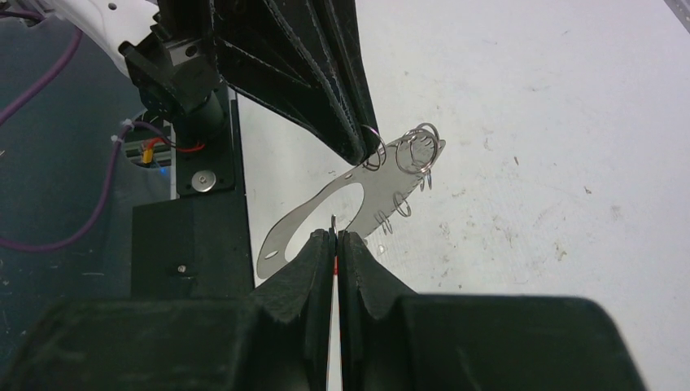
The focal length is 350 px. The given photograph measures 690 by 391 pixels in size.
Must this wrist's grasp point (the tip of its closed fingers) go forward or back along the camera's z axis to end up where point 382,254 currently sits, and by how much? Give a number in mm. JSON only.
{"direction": "forward", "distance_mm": 254}

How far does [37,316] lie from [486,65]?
643 mm

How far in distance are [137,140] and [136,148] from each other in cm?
1.2

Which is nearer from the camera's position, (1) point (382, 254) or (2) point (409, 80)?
(1) point (382, 254)

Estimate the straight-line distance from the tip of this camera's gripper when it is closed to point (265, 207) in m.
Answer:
0.29

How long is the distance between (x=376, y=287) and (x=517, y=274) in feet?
1.22

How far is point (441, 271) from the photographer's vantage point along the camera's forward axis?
0.40m

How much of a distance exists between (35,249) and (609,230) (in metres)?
0.67

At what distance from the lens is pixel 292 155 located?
45.4cm

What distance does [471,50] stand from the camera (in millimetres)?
531

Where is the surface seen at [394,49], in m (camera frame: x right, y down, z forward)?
(0.078, -0.219, 0.530)

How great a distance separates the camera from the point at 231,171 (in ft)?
1.43

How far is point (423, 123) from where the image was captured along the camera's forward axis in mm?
473

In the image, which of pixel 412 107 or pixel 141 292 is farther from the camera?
pixel 412 107

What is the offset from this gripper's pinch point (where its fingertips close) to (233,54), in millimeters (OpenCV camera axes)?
(-44, -79, 4)

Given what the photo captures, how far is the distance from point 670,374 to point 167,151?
614 millimetres

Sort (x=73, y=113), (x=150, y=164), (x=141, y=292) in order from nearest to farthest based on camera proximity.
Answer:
(x=141, y=292)
(x=150, y=164)
(x=73, y=113)

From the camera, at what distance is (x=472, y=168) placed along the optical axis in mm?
450

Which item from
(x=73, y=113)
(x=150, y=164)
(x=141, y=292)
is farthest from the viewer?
(x=73, y=113)

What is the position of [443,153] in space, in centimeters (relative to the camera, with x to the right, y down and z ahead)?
(13.0, -5.3, 45.8)

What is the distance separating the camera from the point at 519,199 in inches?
17.08

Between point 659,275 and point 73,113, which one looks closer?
point 659,275

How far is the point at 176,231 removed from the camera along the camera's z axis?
1.336ft

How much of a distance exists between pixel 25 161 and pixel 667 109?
0.87m

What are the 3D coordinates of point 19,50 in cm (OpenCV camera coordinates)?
(-47.6, -21.2, 51.5)

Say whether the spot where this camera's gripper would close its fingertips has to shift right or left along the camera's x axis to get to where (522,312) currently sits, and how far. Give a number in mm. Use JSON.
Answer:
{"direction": "right", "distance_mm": 20}

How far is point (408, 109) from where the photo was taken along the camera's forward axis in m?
0.48
